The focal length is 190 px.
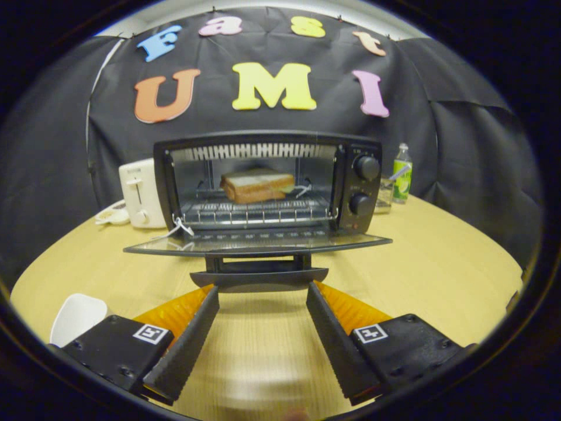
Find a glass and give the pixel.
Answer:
(384, 196)

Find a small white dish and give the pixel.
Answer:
(112, 215)

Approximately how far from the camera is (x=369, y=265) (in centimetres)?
24.1

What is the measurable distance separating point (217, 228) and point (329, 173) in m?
0.20

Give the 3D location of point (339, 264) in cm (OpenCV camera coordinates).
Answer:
(8.4, 8.5, 25.1)

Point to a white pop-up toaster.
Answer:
(141, 193)

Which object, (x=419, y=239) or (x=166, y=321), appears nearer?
(x=166, y=321)

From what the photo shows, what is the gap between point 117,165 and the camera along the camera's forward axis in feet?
1.98

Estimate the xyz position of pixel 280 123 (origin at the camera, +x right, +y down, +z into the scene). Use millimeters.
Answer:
(6, -392, 679)

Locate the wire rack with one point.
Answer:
(253, 211)

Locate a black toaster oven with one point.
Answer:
(268, 184)

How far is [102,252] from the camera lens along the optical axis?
242mm

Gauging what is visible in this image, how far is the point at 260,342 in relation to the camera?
125mm

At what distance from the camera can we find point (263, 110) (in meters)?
0.66

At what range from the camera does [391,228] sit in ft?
1.17

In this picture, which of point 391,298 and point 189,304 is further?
point 391,298

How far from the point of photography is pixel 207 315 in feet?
0.34

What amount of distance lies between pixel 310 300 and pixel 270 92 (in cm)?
81.4

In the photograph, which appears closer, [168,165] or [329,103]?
[168,165]

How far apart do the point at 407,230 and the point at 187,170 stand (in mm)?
450

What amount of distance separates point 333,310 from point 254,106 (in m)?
0.78

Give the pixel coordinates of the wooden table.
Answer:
(429, 275)

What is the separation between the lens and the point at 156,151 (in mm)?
212
